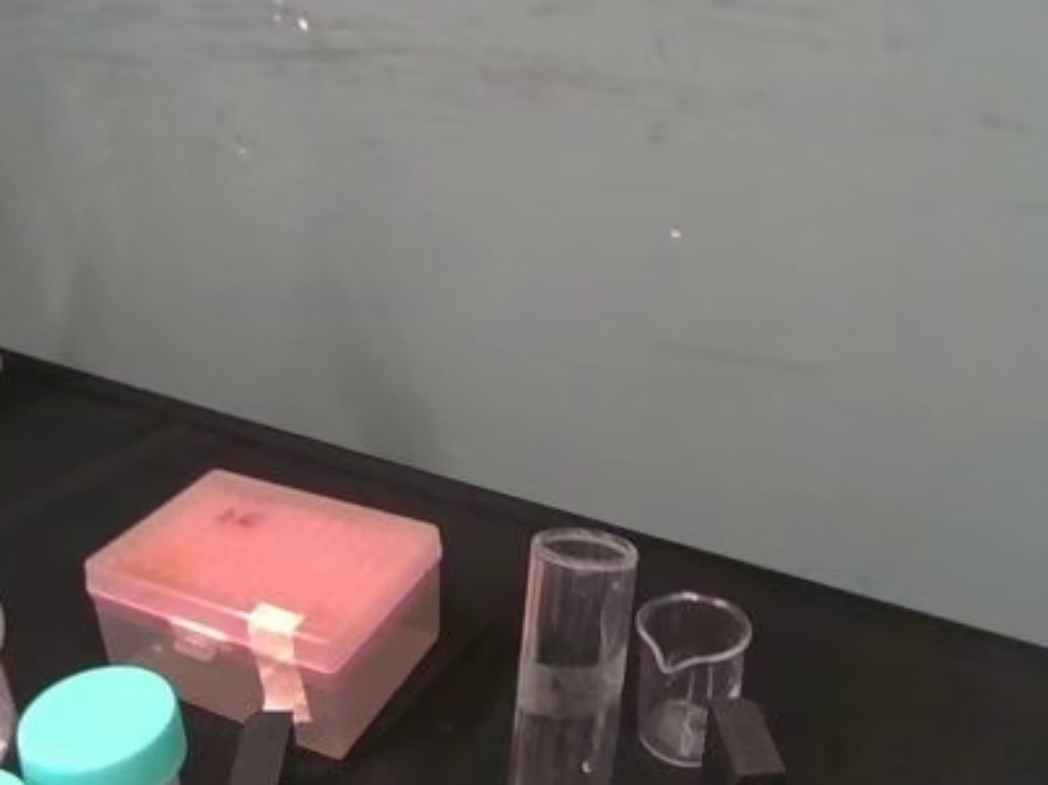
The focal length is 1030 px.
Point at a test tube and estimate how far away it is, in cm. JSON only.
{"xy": [578, 606], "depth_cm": 16.9}
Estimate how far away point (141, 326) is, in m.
1.101
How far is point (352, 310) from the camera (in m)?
0.928
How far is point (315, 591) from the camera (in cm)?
37.6
